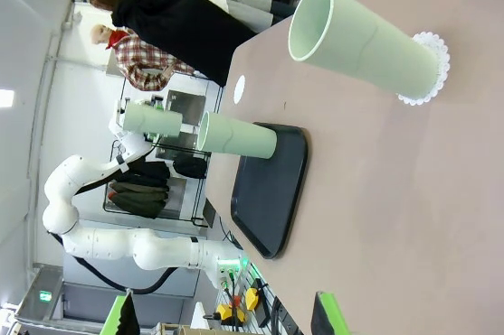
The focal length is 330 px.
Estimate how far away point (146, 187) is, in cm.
435.6
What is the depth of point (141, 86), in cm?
231.4
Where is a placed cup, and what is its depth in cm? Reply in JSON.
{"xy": [223, 134], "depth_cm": 64.9}
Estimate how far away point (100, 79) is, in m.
3.970
